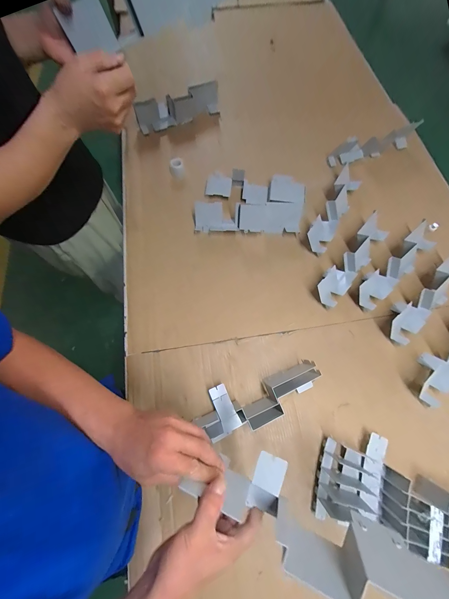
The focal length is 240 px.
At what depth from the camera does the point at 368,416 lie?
1.838 ft

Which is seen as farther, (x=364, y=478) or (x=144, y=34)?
(x=364, y=478)

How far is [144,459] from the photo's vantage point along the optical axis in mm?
291

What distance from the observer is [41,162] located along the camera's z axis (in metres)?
0.373

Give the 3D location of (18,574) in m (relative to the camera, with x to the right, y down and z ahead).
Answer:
(-0.175, 0.233, 0.201)

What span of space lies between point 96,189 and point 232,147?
33.06 inches

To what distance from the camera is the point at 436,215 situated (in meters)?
0.772

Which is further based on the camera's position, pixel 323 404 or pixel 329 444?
pixel 323 404

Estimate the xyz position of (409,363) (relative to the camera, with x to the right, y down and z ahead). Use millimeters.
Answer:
(482, 167, 608)

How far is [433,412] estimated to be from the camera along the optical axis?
0.557m

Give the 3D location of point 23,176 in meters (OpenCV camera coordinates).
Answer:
(-0.326, -0.199, 0.392)

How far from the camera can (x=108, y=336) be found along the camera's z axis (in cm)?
139.5

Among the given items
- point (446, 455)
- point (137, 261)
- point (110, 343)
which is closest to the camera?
point (446, 455)

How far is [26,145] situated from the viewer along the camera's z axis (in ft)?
1.204

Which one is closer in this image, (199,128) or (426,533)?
(426,533)

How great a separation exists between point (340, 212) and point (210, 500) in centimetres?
79.1

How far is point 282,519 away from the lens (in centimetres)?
49.6

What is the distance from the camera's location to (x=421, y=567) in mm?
257

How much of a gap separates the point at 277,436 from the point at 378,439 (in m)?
0.218

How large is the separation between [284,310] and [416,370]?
36.1 cm

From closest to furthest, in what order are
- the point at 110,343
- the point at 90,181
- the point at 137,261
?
1. the point at 90,181
2. the point at 137,261
3. the point at 110,343

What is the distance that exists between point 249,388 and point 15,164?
0.620 meters

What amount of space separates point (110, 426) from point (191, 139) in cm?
95.3
